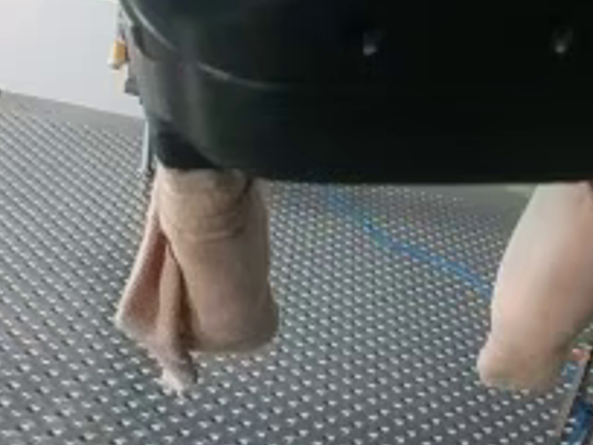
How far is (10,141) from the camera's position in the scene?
97.6cm

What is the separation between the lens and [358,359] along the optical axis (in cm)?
71.2

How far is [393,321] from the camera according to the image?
0.774 m

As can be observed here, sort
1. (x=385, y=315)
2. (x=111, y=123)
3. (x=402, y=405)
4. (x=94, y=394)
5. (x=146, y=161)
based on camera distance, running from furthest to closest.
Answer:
(x=111, y=123)
(x=146, y=161)
(x=385, y=315)
(x=402, y=405)
(x=94, y=394)

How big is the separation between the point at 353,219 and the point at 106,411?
0.416 metres

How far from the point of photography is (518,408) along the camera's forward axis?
2.250 ft

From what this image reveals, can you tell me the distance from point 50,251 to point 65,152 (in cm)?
21.7

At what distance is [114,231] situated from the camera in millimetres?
833

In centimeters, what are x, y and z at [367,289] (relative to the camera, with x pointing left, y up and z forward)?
(-6.6, -6.2, 81.8)

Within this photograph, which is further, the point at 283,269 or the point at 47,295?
the point at 283,269

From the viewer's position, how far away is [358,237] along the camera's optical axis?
91.7cm

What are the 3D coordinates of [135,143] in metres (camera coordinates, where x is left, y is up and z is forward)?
(0.184, 0.089, 1.027)

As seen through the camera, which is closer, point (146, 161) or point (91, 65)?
point (146, 161)

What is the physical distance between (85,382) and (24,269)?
0.528ft

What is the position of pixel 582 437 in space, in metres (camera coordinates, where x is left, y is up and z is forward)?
(-0.161, -0.121, 0.485)

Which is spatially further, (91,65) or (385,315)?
(91,65)

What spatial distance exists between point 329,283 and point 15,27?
937 mm

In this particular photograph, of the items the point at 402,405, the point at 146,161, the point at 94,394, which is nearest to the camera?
the point at 94,394

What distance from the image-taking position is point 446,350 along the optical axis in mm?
746

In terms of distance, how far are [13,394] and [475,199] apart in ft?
2.087

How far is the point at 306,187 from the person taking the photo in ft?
3.308

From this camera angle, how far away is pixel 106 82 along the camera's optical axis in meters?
1.541

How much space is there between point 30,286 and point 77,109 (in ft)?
1.368
